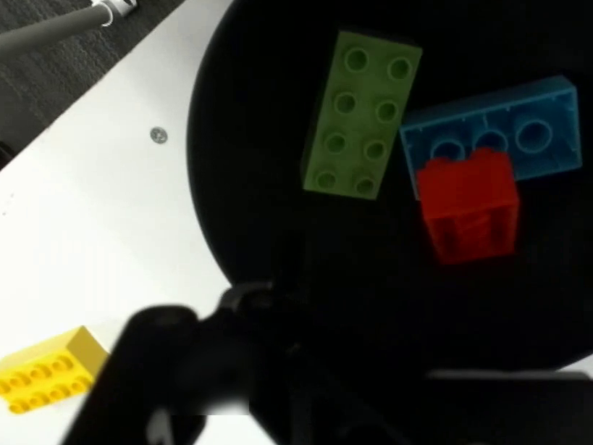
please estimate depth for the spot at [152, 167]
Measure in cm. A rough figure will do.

26cm

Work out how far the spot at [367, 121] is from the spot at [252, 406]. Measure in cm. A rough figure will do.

11cm

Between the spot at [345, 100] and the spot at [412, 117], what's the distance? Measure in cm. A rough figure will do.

3cm

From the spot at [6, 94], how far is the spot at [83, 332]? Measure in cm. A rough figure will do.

107cm

